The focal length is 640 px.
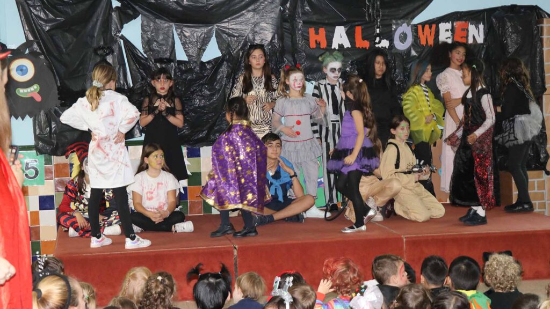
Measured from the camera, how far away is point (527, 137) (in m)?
6.28

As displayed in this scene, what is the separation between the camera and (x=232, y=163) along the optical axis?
5238mm

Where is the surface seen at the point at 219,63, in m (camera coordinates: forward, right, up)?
(6.52, -0.57, 0.93)

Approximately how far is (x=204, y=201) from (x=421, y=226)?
7.69 ft

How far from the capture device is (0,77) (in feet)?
7.13

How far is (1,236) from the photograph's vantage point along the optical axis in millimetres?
2158

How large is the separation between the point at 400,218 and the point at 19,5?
4159mm

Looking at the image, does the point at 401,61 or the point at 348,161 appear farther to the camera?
the point at 401,61

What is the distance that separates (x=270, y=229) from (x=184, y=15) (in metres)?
2.37

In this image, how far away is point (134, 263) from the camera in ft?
15.6

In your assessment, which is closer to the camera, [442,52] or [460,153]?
[460,153]

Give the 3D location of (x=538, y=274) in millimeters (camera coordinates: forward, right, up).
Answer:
(5207, 2157, -981)

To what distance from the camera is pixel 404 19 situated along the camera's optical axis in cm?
691

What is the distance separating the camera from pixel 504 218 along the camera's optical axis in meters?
5.92

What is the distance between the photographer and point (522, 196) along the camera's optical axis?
626cm

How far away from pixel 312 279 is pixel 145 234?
5.16ft

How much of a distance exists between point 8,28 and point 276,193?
3.06 meters

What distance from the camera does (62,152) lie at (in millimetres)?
6254

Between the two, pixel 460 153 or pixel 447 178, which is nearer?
pixel 460 153

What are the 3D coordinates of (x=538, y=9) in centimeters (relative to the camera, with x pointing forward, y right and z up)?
(698, 289, 158)

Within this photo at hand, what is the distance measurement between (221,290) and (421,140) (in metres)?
3.92
